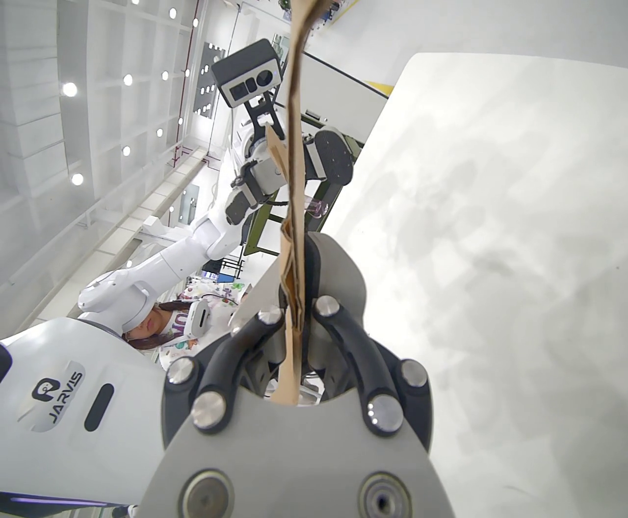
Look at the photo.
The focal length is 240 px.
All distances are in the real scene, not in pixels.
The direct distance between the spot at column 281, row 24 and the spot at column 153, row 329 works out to 743.6 centimetres.
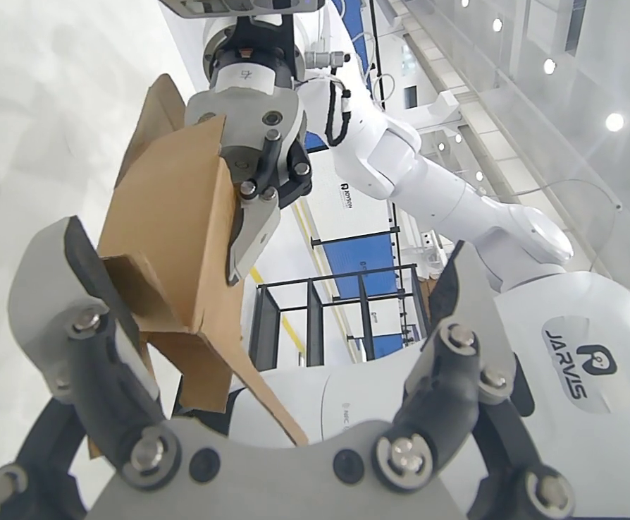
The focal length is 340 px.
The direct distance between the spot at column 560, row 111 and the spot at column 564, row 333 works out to 540.6 centimetres.
